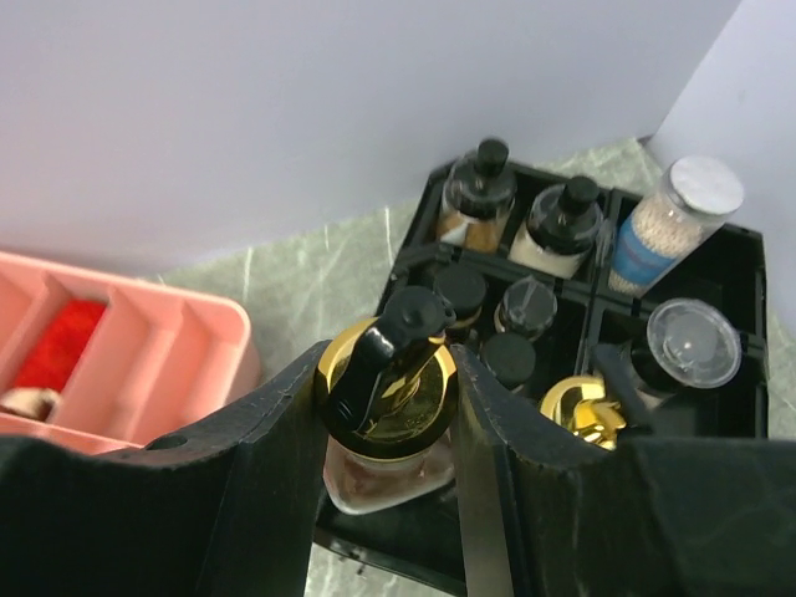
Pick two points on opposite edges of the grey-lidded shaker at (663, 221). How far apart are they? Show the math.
Real size ~ 5.7 cm
Endpoints: (641, 200), (692, 250)
Size in the image = sqrt((692 - 641)**2 + (250 - 200)**2) = 71 px
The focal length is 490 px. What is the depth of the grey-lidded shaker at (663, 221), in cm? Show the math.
Distance = focal length * real size / size in the image = 490 * 5.7 / 71 = 39.3 cm
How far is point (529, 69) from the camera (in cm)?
44.9
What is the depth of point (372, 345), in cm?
10.5
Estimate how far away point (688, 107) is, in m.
0.554
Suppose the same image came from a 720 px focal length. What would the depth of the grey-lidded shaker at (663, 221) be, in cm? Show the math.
Distance = focal length * real size / size in the image = 720 * 5.7 / 71 = 57.8 cm
